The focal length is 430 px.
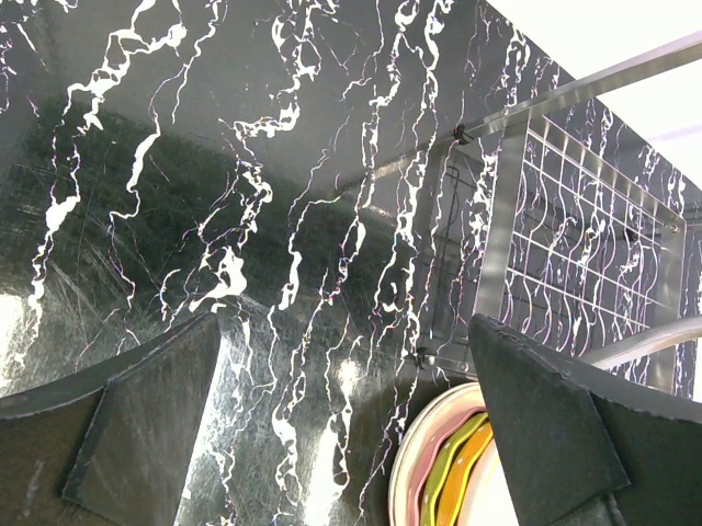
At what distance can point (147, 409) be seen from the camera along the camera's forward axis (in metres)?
0.09

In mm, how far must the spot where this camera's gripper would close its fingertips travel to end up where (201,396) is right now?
52

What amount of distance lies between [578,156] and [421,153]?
0.20 m

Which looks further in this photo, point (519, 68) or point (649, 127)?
point (649, 127)

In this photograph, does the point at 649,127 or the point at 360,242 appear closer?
the point at 360,242

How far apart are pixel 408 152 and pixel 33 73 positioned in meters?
0.32

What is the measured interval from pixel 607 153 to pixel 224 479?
675 mm

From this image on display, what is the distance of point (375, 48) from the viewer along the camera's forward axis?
1.415 feet

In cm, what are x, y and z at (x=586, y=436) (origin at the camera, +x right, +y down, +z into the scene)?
(4.3, 3.1, 7.7)

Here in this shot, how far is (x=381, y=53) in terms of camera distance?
1.425 feet

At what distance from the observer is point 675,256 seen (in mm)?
622

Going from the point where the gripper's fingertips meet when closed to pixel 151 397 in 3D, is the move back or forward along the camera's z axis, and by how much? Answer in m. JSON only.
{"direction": "back", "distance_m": 0.053}

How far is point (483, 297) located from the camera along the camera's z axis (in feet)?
1.37

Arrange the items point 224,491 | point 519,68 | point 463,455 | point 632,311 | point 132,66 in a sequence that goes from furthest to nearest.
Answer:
point 632,311 > point 519,68 > point 463,455 > point 224,491 > point 132,66

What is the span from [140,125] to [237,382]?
21.3cm

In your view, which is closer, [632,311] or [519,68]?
[519,68]

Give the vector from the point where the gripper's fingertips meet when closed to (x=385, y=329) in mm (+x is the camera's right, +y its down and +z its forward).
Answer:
(34, 42, 275)

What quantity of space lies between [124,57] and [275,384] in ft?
0.92

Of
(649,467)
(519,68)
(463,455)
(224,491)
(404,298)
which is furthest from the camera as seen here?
(519,68)

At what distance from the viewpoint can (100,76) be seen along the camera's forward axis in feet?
1.00

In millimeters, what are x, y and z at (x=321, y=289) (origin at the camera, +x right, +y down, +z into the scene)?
(-28, 21, 390)

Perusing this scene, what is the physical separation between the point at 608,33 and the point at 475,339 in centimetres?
57.6

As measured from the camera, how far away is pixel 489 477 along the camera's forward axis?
351 millimetres

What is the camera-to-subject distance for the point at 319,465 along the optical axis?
38.3 centimetres

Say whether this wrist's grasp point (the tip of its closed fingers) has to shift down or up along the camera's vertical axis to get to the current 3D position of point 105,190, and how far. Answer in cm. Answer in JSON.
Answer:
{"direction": "up", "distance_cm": 7.4}

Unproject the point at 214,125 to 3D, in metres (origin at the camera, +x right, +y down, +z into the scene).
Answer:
(-0.112, -0.115, 0.345)

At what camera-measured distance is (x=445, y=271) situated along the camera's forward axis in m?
0.47
